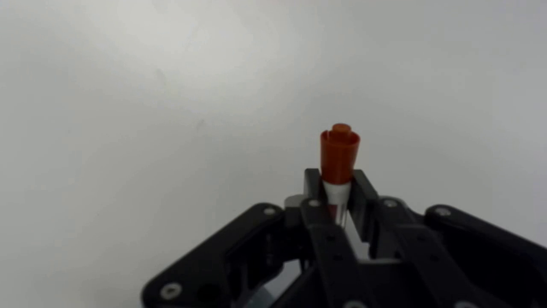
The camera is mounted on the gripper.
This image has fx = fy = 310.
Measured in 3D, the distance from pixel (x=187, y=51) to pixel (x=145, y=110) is 51 mm.
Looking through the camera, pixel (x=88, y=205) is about 212 mm away.
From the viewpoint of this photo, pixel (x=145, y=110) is 218 mm away.
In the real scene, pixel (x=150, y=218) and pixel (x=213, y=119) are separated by 80 mm, point to point.
